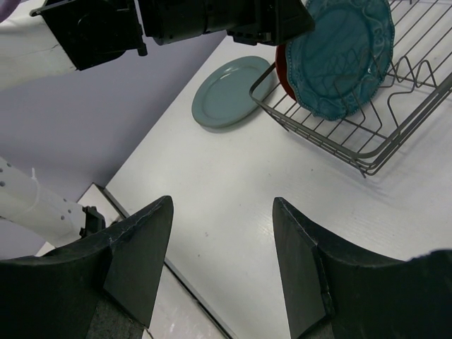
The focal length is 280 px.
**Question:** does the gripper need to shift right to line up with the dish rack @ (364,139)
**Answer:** yes

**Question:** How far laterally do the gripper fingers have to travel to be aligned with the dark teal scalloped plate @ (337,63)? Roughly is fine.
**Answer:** About 17 cm right, I think.

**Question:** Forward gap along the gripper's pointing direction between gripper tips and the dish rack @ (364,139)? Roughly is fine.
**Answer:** Looks like 24 cm.

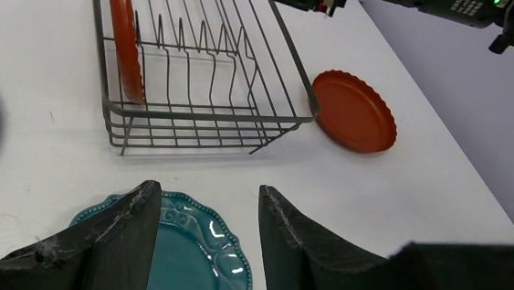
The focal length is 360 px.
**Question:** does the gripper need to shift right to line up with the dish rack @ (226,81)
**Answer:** yes

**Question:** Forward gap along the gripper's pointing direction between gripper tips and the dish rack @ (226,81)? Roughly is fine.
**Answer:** Looks like 35 cm.

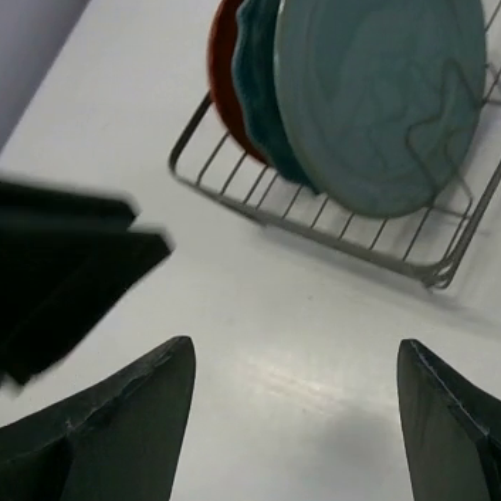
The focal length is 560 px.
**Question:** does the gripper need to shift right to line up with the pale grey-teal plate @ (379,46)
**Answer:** yes

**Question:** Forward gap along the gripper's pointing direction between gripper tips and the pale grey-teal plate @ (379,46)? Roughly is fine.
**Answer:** Looks like 30 cm.

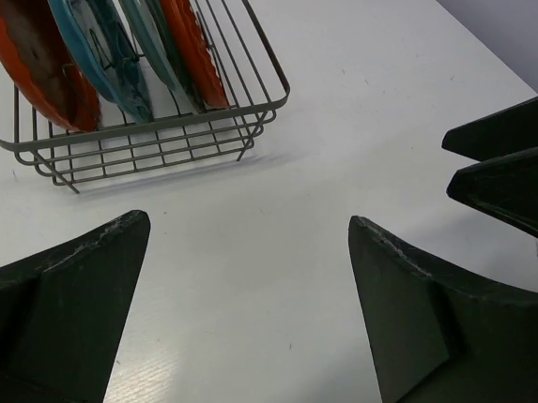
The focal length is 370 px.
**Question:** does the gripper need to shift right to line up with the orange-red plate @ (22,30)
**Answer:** no

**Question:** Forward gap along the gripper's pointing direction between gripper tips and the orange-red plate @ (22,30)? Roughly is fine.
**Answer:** Looks like 20 cm.

